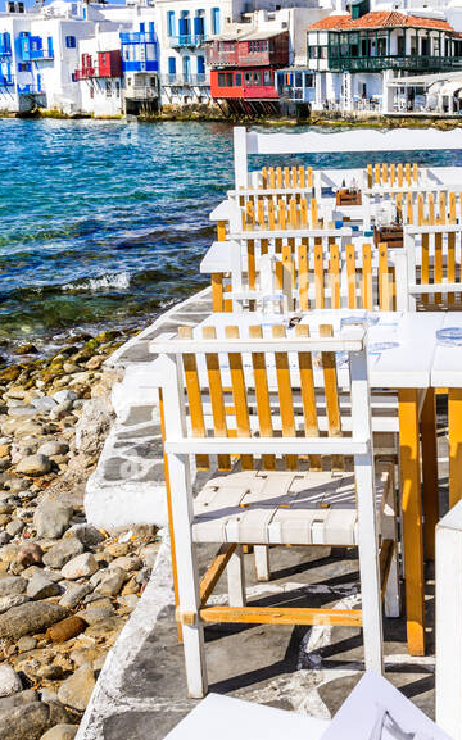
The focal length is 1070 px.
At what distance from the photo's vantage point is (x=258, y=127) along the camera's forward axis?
213 ft

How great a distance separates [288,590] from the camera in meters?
3.62

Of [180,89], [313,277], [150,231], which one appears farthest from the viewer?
[180,89]

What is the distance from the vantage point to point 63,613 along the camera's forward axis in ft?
13.7

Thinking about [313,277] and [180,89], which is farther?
[180,89]

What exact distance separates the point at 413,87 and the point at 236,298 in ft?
197

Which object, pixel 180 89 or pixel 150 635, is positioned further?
pixel 180 89

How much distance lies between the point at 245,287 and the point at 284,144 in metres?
4.51

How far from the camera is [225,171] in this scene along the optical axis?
39.7 metres

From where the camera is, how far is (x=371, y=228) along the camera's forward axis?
22.3ft

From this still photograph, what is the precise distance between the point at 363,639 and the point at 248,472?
0.67m

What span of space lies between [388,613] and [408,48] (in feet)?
201

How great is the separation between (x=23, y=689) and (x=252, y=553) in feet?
2.92

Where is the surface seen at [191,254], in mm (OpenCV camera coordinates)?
(-639, -1945, 18070)

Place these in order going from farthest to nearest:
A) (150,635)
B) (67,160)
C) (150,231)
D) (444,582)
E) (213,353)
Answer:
(67,160) → (150,231) → (150,635) → (213,353) → (444,582)

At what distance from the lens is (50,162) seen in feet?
154

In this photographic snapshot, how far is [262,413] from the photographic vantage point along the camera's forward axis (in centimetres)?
292

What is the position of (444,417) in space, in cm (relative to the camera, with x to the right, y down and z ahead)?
(102, 23, 506)

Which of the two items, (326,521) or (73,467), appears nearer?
(326,521)

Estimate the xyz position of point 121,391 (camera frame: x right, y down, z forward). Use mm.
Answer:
(-591, 116, 5919)

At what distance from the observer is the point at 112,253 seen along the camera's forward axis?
753 inches

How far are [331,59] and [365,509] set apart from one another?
6408cm

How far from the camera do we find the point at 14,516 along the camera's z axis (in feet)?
18.8
